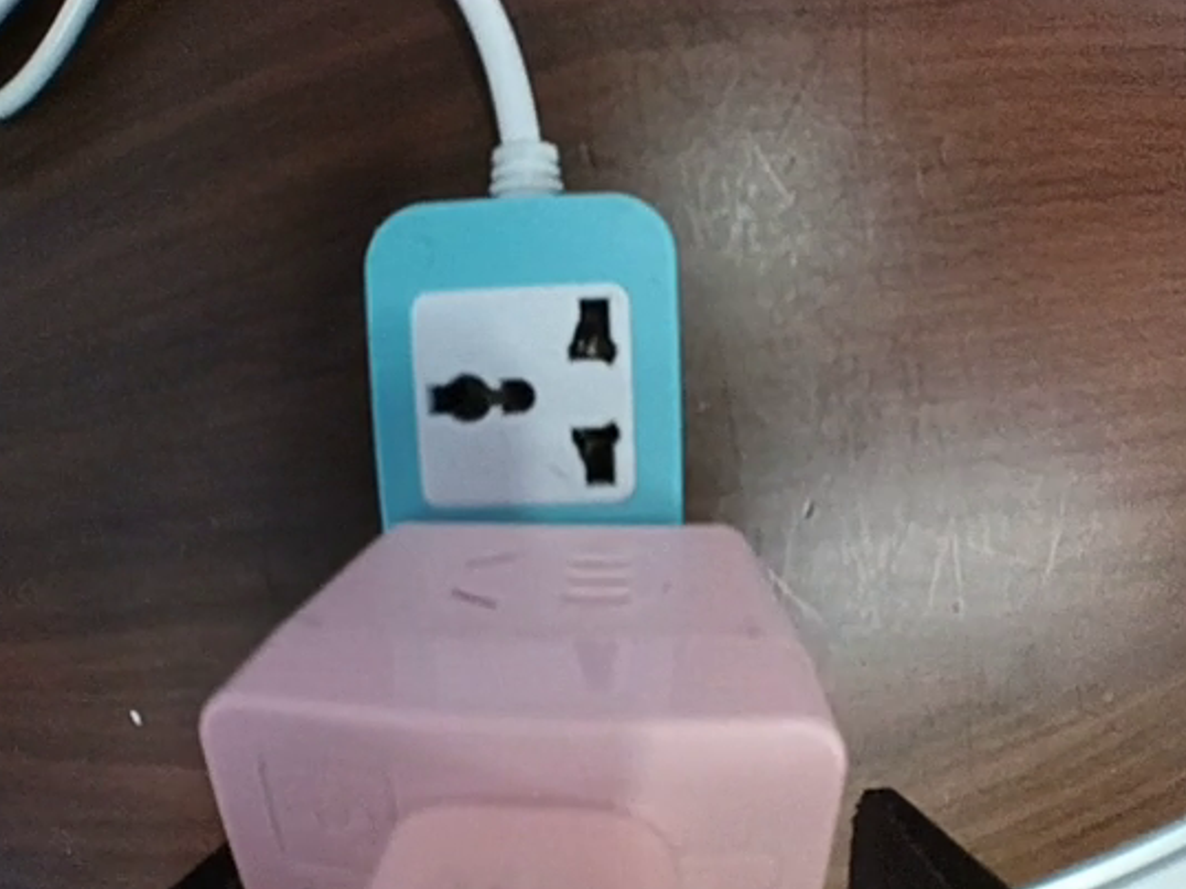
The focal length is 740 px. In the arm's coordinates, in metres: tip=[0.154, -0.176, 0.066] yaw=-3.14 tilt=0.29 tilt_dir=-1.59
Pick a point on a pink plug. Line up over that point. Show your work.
Pink plug: pixel (545, 742)
Going straight down, the gripper lands at: (591, 659)
Gap right in the image ≈ -0.005 m
Gap up in the image ≈ 0.034 m, ignoring height (the point only appears below the landing spot because of the viewpoint)
Image right, in the arm's axes = (cos(yaw), sin(yaw)) = (cos(-3.14), sin(-3.14)) = (-1.000, -0.002)
Image up, in the arm's axes = (-sin(yaw), cos(yaw)) = (0.002, -1.000)
Move = gap right × image right + gap up × image up = -0.005 × (-1.000, -0.002) + 0.034 × (0.002, -1.000) = (0.005, -0.034) m
Target = tip + move = (0.154, -0.176) + (0.005, -0.034) = (0.159, -0.210) m
Distance to move = √(0.005² + (-0.034)²) = 0.034 m
Lined up before moving (within 0.02 m)? 0.034 ≥ 0.02, so no
